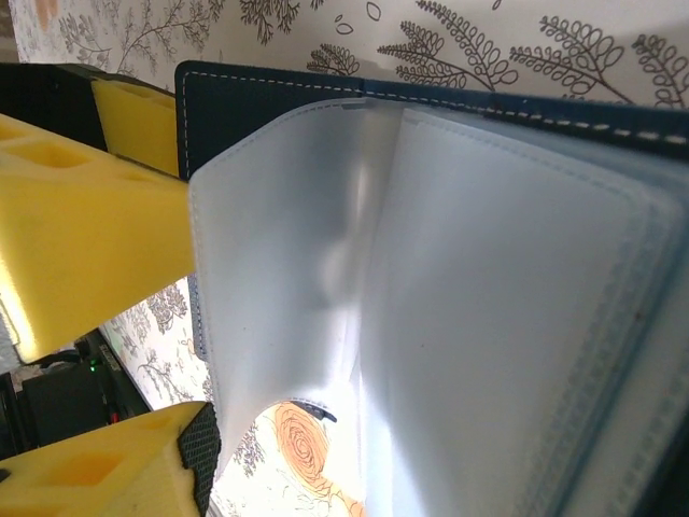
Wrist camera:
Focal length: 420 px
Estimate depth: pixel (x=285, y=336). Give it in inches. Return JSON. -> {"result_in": 4.4}
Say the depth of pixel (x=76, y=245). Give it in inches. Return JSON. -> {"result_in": 2.8}
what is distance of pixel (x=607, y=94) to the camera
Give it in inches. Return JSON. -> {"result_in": 2.7}
